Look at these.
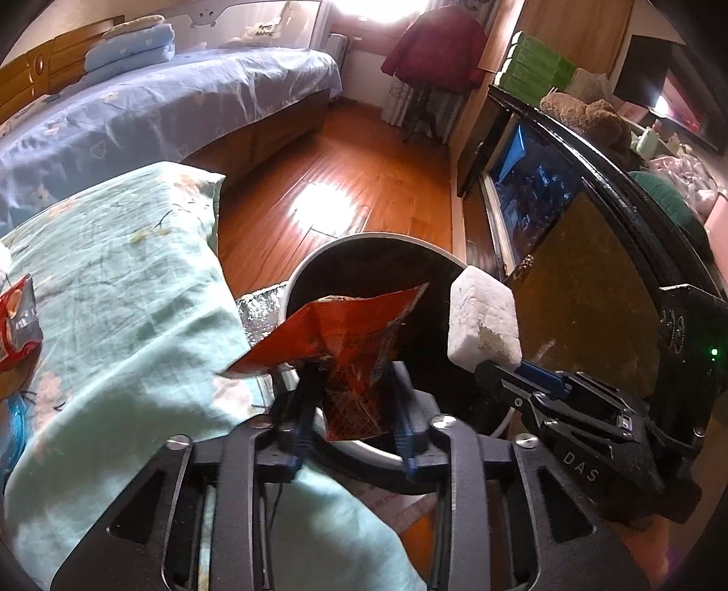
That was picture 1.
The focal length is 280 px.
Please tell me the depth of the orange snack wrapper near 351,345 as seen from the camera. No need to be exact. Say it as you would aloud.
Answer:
eighty-eight millimetres
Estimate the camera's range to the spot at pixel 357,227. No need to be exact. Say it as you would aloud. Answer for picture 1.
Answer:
one thousand fifteen millimetres
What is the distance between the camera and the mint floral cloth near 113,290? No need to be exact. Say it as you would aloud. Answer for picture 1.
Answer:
one hundred forty-one millimetres
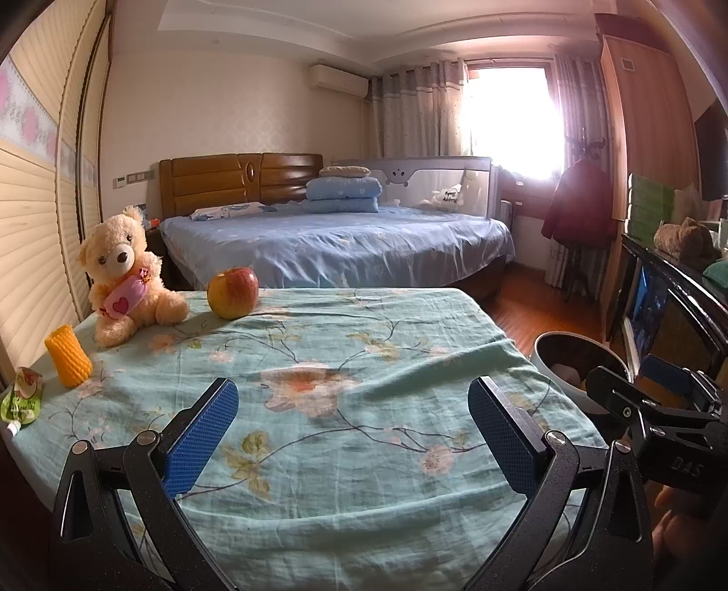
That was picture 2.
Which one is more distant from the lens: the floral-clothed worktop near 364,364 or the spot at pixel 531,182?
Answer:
the spot at pixel 531,182
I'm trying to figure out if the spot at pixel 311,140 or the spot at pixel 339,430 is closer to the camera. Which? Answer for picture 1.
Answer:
the spot at pixel 339,430
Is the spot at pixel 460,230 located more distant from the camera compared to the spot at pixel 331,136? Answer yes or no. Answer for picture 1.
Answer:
no
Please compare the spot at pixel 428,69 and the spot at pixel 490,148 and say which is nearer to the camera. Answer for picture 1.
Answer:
the spot at pixel 490,148
